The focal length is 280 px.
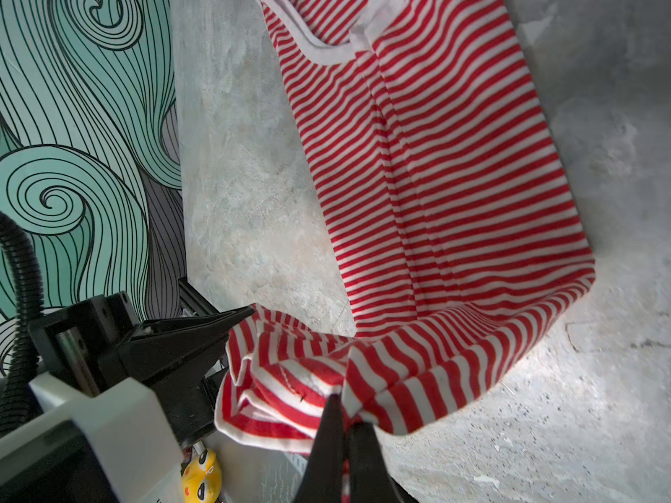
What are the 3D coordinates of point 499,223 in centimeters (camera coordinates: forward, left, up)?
(19.0, -11.2, 1.8)

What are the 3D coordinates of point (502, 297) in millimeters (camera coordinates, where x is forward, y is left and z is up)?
(190, -114, -29)

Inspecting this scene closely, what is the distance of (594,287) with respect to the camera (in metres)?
0.168

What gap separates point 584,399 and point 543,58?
205 mm

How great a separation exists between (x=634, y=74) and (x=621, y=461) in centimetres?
21.6

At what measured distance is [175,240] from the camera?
65.1 centimetres

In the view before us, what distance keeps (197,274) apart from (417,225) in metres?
0.512

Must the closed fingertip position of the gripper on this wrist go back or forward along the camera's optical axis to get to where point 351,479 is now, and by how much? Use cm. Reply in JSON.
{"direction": "back", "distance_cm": 3.2}

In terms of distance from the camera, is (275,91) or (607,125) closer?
(607,125)

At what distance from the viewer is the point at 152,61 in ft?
1.717

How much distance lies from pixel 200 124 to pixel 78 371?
420 mm

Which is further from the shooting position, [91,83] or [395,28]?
[91,83]

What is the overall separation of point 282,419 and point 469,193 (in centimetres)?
17.7

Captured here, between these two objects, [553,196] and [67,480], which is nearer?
[67,480]

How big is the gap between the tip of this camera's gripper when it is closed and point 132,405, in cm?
7.5

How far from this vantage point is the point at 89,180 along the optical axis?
513mm

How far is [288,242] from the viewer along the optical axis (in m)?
0.369

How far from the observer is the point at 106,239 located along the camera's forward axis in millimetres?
556

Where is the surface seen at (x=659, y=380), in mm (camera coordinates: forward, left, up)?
(156, -185, -69)

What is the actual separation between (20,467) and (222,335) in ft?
0.362

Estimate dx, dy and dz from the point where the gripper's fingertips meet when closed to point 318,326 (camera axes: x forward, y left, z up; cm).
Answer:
(26.2, 2.2, -3.9)

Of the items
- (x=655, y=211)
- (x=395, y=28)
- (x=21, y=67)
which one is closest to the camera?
(x=655, y=211)

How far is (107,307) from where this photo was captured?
18.8 cm

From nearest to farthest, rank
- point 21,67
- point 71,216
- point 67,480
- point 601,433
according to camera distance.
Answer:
1. point 67,480
2. point 601,433
3. point 21,67
4. point 71,216

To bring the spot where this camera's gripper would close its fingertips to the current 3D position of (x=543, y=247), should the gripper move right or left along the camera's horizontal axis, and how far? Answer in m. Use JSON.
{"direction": "right", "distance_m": 0.130}

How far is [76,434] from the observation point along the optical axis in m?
0.094

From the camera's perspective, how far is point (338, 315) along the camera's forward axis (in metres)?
0.329
